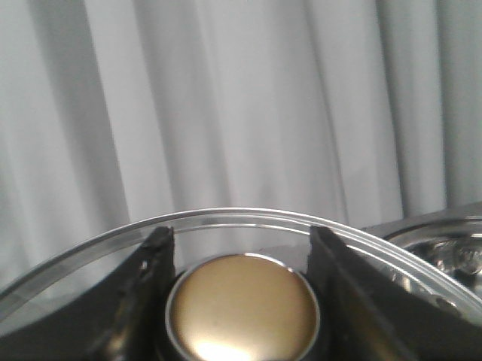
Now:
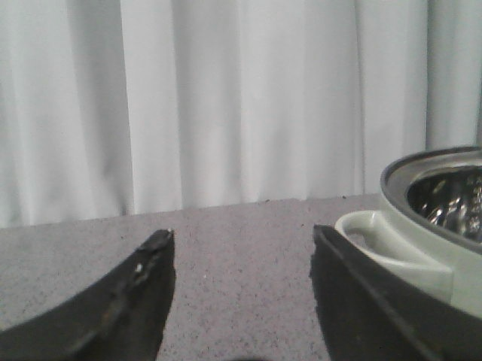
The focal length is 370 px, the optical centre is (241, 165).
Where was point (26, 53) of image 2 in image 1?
[24, 147]
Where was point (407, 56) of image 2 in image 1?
[373, 109]
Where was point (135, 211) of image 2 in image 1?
hidden
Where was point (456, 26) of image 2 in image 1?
[416, 74]
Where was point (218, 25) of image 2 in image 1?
[197, 101]
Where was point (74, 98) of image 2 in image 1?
[73, 182]
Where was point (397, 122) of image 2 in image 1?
[371, 166]
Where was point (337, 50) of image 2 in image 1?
[308, 112]
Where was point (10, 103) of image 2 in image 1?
[14, 192]
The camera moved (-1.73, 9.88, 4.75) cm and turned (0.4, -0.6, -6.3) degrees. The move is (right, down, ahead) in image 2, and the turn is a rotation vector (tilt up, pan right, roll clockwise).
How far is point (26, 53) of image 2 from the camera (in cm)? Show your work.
In image 1: (24, 147)
Lens distortion: small
Without the rotation = (24, 147) rotated by (-0.4, 0.6, 6.3) degrees = (32, 126)
Parallax in y = 126 - 53 = 73 px
Pixels from centre = 126 - 165 = -39 px
Depth = (focal length × move down - pixels from centre × move ahead) / parallax = (370 × 9.88 - (-39) × 4.75) / 73 = (3655.6 - (-185.25)) / 73 = 3840.85 / 73 = 52.6 cm
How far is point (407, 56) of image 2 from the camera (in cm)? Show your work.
In image 1: (373, 109)
Lens distortion: small
Without the rotation = (373, 109) rotated by (-0.4, 0.6, 6.3) degrees = (382, 126)
Parallax in y = 126 - 56 = 70 px
Pixels from centre = 126 - 165 = -39 px
Depth = (focal length × move down - pixels from centre × move ahead) / parallax = (370 × 9.88 - (-39) × 4.75) / 70 = (3655.6 - (-185.25)) / 70 = 3840.85 / 70 = 54.9 cm
